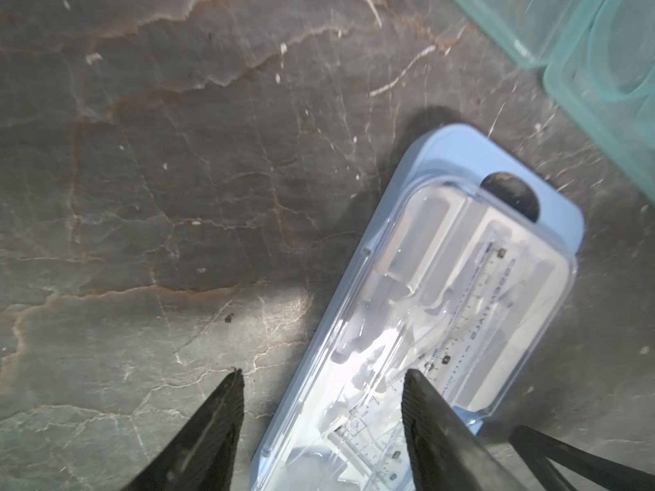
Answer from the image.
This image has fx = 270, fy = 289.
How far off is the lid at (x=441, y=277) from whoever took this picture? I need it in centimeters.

11.9cm

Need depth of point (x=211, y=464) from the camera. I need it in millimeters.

74mm

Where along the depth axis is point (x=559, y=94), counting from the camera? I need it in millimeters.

131mm

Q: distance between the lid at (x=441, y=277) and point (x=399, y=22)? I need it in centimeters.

9.8cm

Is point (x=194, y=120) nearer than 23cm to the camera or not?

yes

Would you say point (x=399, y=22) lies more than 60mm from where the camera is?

yes

